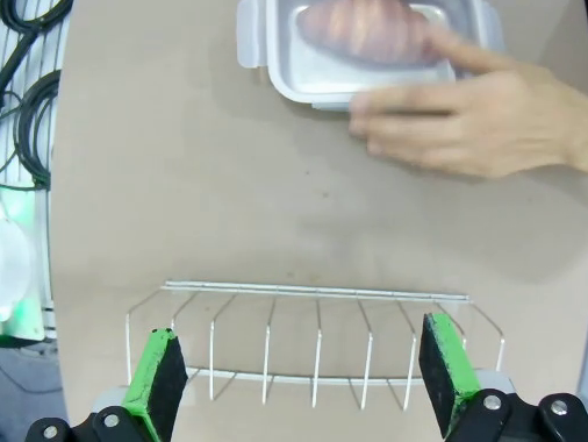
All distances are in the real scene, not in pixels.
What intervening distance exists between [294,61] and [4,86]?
488mm

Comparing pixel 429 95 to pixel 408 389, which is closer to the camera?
pixel 429 95

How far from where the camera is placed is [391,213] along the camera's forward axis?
15.66 inches

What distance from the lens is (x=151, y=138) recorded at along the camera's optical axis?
0.42 metres

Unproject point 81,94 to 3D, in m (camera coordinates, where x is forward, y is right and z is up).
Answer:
(0.425, -0.241, 0.144)

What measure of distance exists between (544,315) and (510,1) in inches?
13.82

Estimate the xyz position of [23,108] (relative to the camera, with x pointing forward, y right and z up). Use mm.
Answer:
(541, -415, 174)

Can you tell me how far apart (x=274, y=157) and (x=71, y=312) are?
28.3 centimetres

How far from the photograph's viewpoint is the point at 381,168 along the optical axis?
399 millimetres

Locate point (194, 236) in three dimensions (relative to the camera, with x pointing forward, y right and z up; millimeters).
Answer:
(412, -99, -15)

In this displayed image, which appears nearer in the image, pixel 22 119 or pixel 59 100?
pixel 59 100

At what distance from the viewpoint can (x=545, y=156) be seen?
26.5 cm

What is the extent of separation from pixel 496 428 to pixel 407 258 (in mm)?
325

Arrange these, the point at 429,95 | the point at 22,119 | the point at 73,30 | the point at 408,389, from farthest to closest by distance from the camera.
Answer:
the point at 22,119 > the point at 73,30 > the point at 408,389 > the point at 429,95

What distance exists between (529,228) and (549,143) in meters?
0.15

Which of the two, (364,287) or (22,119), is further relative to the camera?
(22,119)

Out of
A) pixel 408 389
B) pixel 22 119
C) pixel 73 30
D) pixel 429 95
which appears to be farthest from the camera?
pixel 22 119

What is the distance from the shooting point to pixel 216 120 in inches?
16.23

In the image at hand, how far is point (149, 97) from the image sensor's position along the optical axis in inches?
16.46

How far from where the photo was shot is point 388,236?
39.8 centimetres

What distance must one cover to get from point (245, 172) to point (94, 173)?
0.17m

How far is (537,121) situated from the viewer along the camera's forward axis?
0.25 meters

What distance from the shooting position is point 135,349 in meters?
0.42
